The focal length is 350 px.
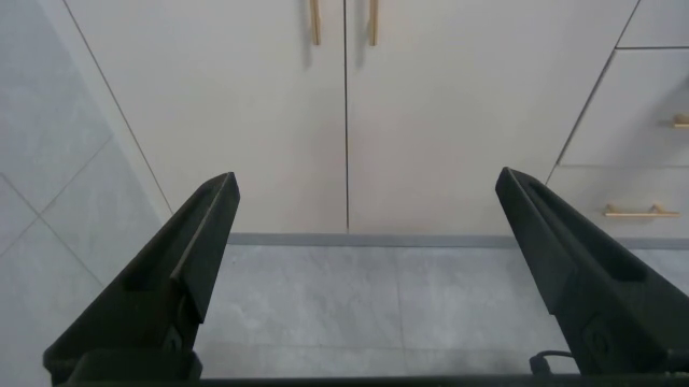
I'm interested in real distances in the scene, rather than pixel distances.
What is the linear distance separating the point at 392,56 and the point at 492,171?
0.307m

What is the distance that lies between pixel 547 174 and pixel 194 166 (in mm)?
671

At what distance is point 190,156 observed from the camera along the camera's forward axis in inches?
25.05

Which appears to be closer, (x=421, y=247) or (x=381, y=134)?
(x=381, y=134)

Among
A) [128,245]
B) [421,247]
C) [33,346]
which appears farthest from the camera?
[421,247]

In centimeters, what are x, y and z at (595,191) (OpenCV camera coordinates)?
(51.7, -1.2, 70.7)

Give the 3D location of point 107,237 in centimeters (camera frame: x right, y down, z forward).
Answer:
(-40.2, 6.7, 59.5)

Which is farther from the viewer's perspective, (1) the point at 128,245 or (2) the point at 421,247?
(2) the point at 421,247

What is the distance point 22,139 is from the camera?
0.434 m

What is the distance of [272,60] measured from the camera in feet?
1.663

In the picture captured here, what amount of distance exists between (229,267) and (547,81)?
772mm

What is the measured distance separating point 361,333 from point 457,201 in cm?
34.7

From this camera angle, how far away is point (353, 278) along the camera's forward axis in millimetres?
847

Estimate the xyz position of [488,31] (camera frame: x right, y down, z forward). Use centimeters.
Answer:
(19.9, -22.7, 47.4)

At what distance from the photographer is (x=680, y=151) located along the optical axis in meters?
0.628

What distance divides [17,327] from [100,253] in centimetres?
15.8

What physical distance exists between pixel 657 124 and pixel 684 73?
0.091 metres

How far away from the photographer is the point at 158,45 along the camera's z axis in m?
0.492

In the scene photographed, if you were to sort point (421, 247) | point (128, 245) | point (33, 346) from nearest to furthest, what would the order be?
point (33, 346), point (128, 245), point (421, 247)

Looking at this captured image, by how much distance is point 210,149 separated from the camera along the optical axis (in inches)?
24.65

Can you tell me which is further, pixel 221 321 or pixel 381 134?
pixel 221 321

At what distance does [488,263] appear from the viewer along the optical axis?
864 millimetres

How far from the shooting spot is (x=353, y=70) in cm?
51.7
